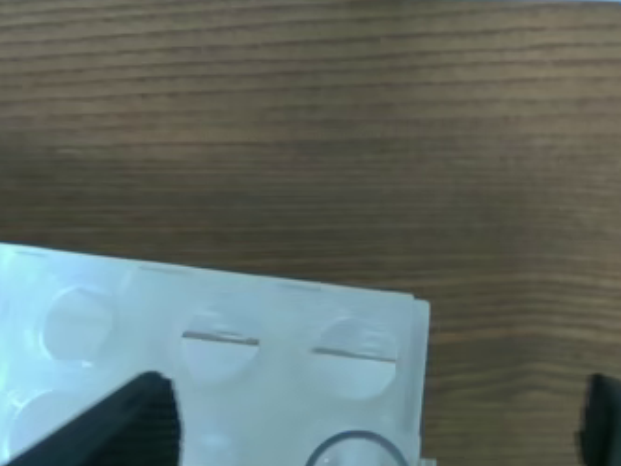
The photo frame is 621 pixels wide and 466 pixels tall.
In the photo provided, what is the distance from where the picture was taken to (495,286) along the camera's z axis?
9.10 inches

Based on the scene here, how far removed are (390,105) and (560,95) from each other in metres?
0.076

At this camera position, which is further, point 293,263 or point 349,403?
point 293,263

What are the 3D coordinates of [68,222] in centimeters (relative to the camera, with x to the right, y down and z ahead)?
(-9.3, -0.4, 24.8)

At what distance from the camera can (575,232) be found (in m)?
0.237

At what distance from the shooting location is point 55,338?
142 millimetres

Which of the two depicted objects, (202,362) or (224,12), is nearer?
(202,362)

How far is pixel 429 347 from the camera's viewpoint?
0.736 feet

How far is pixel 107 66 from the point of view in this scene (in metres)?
0.272

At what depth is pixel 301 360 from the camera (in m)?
0.138

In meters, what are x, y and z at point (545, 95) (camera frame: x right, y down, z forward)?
(0.104, -0.061, 0.258)

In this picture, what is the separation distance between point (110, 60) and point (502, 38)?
17.4cm

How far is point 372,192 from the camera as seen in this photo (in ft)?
0.809

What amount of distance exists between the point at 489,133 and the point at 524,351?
0.093 meters

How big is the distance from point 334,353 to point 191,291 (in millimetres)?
36

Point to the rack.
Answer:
[138, 302]

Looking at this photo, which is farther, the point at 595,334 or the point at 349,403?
the point at 595,334

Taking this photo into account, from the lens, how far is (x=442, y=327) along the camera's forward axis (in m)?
0.227
